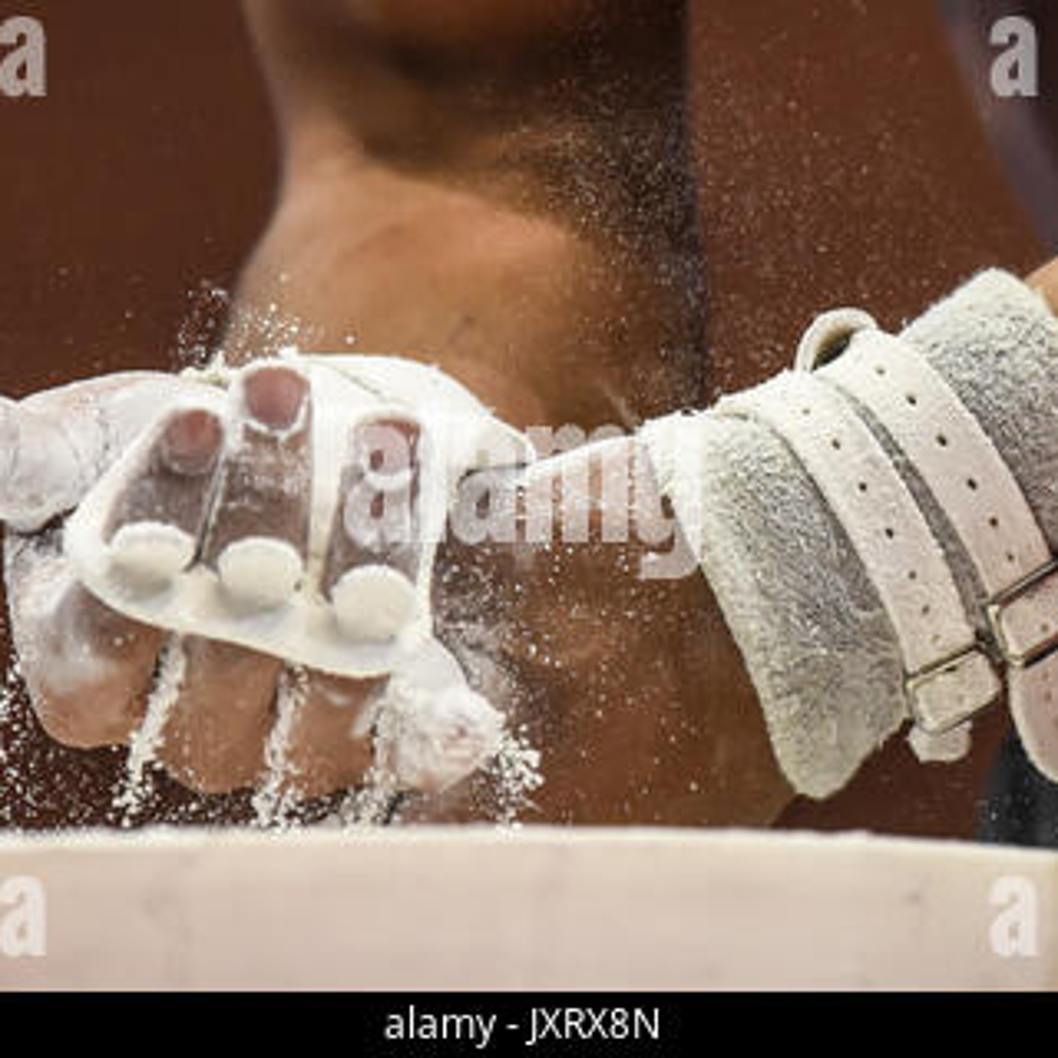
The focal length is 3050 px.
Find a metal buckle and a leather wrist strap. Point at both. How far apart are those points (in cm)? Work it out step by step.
Metal buckle: pixel (1010, 600), depth ≈ 64.9 cm
Leather wrist strap: pixel (986, 540), depth ≈ 64.7 cm
Offset across the image ≈ 1.4 cm
Depth offset = 64.9 − 64.7 = 0.2 cm
Straight-line distance = √(offset across the image² + depth offset²) = √(1.4² + 0.2²) = 1.4 cm
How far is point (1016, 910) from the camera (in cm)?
53.9
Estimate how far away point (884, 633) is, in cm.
65.0
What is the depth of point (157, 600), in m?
0.611
